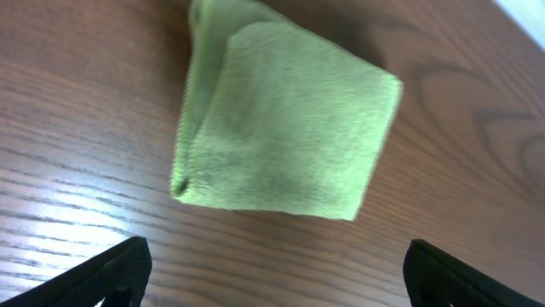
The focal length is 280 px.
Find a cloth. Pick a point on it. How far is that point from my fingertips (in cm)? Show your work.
Where the fingertips would meet: pixel (271, 251), depth ≈ 9.5 cm
Cloth: pixel (290, 103), depth ≈ 17.5 cm
Forward = object depth - fingertip depth = 17.5 - 9.5 = 8.0 cm
Right of the fingertips ≈ 1.1 cm
Down from the fingertips ≈ -6.5 cm
Total distance = √(forward² + right² + down²) = √(8.0² + 1.1² + (-6.5)²) = 10.4 cm
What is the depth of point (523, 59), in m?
0.301
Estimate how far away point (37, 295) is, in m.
0.058
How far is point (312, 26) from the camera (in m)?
0.209
